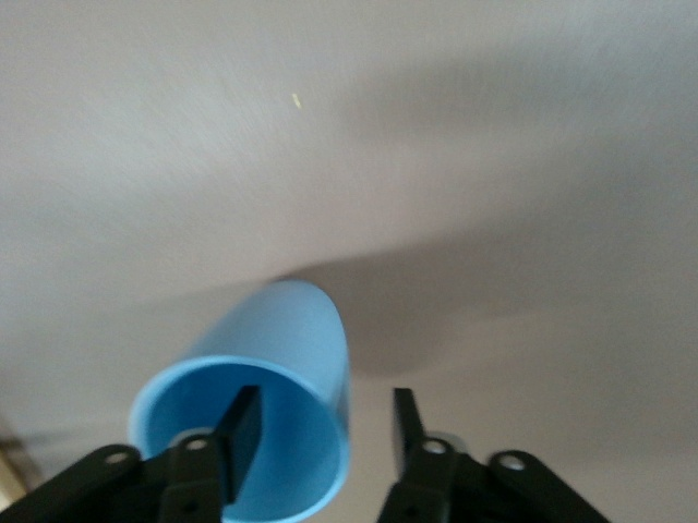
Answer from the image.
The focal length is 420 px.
how far between the point at 565,305 and the point at 373,222
Answer in cm. No need to be exact. Answer in JSON.
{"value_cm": 12}
Point to a light-blue cup. Answer in JSON.
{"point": [289, 338]}
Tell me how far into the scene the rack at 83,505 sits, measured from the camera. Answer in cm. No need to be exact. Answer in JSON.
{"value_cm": null}
